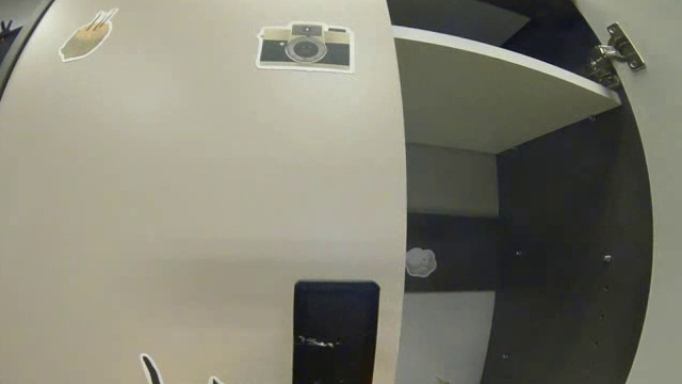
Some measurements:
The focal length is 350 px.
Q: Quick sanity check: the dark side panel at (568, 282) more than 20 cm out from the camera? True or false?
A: True.
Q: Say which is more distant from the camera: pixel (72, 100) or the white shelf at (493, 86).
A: The white shelf at (493, 86).
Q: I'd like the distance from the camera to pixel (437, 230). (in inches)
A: 18.9 in.
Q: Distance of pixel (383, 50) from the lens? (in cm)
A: 17.8 cm.
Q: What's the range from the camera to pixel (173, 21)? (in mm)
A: 171 mm.
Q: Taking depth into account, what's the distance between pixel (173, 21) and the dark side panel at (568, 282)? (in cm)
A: 44.5 cm.
